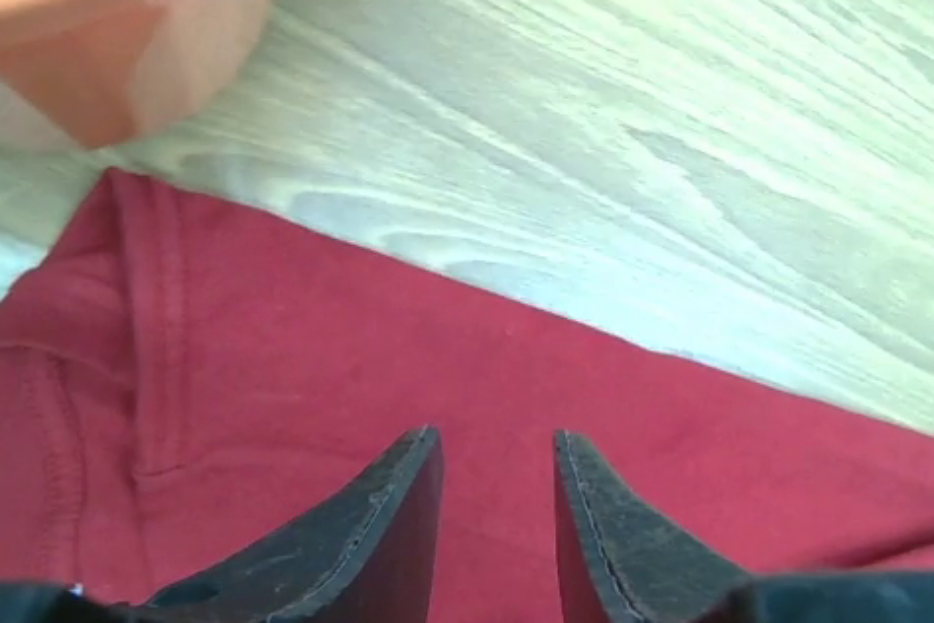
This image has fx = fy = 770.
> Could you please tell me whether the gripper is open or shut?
Open
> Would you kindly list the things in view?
Red cloth, pale wood-grain surface, orange-and-pale rounded object, two gripper fingers
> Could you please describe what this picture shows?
A red cloth with stitched seams lies on a pale wood-grain surface below two dark grey gripper fingers, with part of a rounded orange-and-pale object in the top left corner.
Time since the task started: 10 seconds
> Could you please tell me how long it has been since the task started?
10 seconds
> how far is the red cloth seen at 383,371 in front of gripper along the direction its pointing
Tell me briefly.
0.079 metres along the approach axis.
> Tell me the sideways offset of the red cloth seen at 383,371 relative to the end effector. Tell me briefly.
0.042 metres left or so.
